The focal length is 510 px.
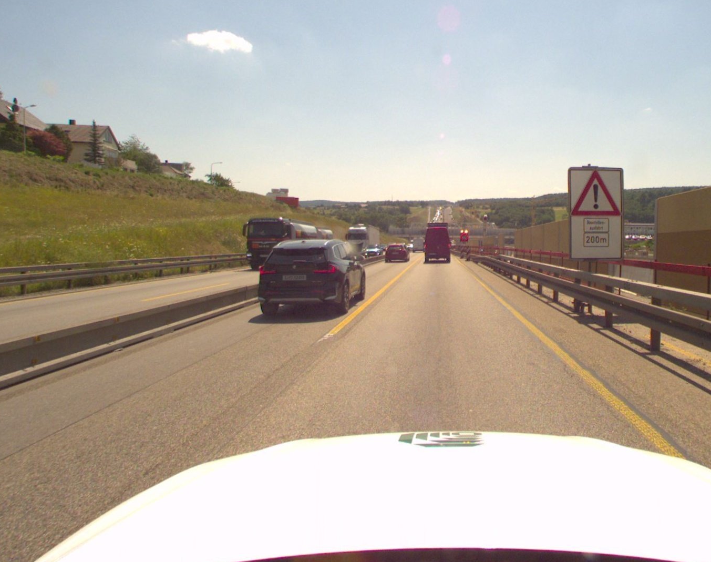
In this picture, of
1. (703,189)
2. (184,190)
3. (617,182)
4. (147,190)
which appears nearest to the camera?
(617,182)

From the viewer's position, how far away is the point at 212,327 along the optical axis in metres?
9.91

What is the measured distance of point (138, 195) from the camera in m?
67.2

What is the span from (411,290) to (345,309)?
5373 mm

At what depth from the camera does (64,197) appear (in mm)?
50585

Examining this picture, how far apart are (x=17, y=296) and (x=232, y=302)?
29.4 feet

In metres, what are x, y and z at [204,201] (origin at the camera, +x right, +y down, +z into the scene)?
(-21.25, -11.68, 78.15)

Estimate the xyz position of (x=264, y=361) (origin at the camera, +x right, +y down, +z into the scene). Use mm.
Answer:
(-1093, 1000, 6893)

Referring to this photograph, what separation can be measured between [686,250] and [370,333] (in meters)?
12.0

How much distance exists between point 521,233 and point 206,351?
43831mm

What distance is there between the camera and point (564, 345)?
7.11 m

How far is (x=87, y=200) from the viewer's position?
53914mm

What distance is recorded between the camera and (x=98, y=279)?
20.9m

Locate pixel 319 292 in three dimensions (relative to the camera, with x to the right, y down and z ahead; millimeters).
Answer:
(-588, 204, 10033)

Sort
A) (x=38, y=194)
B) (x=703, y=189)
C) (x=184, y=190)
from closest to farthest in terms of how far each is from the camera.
1. (x=703, y=189)
2. (x=38, y=194)
3. (x=184, y=190)

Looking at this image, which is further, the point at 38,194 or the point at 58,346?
the point at 38,194

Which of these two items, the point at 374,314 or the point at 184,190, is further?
the point at 184,190

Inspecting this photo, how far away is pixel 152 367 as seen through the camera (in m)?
6.98

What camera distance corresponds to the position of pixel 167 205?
6485 centimetres

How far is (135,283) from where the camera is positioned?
22069 millimetres

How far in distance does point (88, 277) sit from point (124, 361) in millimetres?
14538

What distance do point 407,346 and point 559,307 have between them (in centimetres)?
546

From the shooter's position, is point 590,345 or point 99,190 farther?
point 99,190
